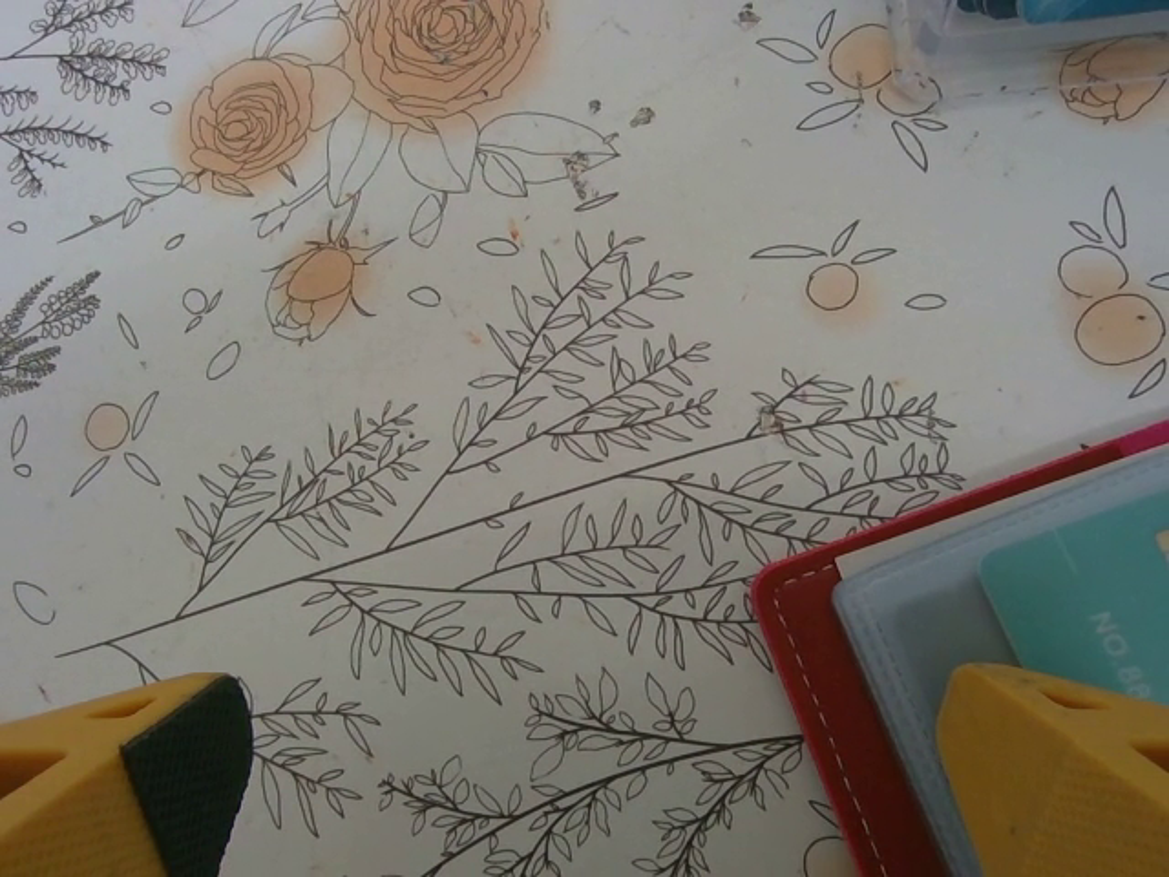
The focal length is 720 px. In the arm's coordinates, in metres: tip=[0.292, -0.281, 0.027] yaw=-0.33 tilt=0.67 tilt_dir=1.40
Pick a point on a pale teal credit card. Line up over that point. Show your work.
Pale teal credit card: at (1078, 594)
Going straight down, the gripper lands at: (608, 687)
Gap right in the picture ≈ 0.064 m
Gap up in the picture ≈ 0.013 m
Picture right, in the arm's axes = (cos(yaw), sin(yaw)) = (cos(-0.33), sin(-0.33)) = (0.946, -0.324)
Picture up, in the arm's axes = (-sin(yaw), cos(yaw)) = (0.324, 0.946)
Move = gap right × picture right + gap up × picture up = 0.064 × (0.946, -0.324) + 0.013 × (0.324, 0.946) = (0.065, -0.008) m
New position = tip + move = (0.292, -0.281) + (0.065, -0.008) = (0.357, -0.289) m
Length of the move = √(0.065² + (-0.008)²) = 0.065 m
Lined up before the move (within 0.02 m)? 0.065 ≥ 0.02, so no
